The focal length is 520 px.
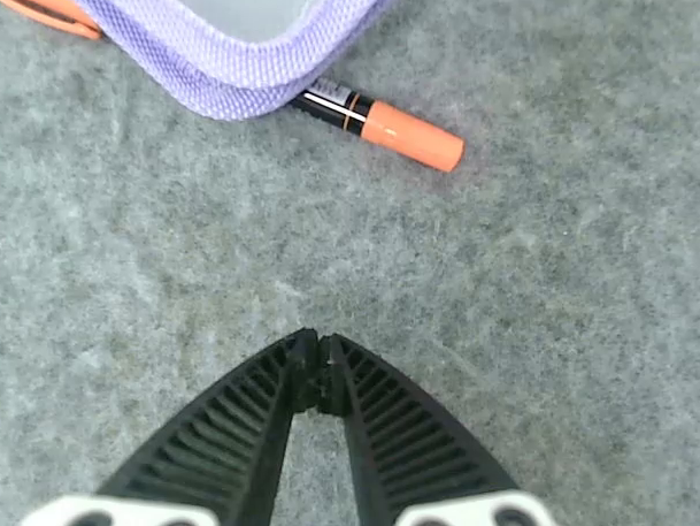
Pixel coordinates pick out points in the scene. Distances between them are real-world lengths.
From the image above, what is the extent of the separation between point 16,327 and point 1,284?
0.013 m

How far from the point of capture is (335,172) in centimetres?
14.6

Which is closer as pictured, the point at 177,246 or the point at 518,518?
the point at 518,518

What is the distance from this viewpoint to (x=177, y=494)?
0.081 metres

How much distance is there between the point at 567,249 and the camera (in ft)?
0.472

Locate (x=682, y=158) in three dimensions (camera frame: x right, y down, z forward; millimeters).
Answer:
(95, -30, 146)

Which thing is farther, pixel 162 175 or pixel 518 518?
pixel 162 175

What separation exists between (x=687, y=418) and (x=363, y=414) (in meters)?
0.096

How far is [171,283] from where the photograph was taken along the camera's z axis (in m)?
0.143

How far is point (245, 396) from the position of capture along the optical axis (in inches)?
4.18

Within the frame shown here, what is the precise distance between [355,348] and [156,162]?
77mm

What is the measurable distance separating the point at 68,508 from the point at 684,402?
145 mm

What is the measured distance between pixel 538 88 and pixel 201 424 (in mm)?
126

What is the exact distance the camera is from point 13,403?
140 millimetres

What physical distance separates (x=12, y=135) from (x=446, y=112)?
124 mm

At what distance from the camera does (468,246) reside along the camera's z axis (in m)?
0.144

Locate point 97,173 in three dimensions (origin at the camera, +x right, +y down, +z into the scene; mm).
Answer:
(-71, -25, 148)

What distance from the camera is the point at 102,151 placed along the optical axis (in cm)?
14.8

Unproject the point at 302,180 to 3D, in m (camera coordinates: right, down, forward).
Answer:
(-0.013, -0.023, 0.146)

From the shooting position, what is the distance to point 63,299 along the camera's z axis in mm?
143
